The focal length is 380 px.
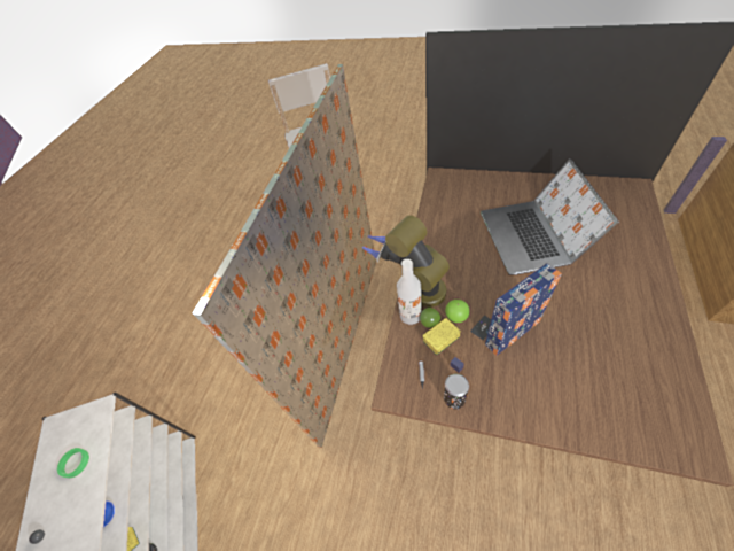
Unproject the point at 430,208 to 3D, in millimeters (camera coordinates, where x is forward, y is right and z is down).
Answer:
(1695, 282, -298)

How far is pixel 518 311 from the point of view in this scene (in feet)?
3.525

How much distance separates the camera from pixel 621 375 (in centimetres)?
116.2

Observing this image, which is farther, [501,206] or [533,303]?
[501,206]

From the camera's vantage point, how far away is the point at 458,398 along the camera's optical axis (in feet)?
3.567

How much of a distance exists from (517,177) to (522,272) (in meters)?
0.555

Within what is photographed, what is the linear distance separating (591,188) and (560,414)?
2.615 feet

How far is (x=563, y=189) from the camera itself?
1.484m

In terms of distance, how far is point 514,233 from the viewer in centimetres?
153.3

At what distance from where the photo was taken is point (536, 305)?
1.143 meters

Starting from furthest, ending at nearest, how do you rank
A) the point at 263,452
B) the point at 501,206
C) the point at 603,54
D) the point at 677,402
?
1. the point at 263,452
2. the point at 501,206
3. the point at 603,54
4. the point at 677,402

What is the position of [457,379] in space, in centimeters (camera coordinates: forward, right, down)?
(109.5, 25.8, 29.8)

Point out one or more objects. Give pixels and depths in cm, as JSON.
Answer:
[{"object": "laptop", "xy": [551, 224], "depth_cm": 152.4}, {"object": "sponge", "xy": [440, 336], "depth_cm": 127.0}, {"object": "bottle", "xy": [408, 294], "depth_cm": 121.1}, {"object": "box", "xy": [521, 308], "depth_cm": 106.6}]

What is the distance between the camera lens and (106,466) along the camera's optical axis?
135.8cm

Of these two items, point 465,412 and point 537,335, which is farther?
point 537,335

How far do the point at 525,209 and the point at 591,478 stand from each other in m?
1.237

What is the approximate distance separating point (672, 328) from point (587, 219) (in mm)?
440

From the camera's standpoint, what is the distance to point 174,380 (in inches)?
89.34
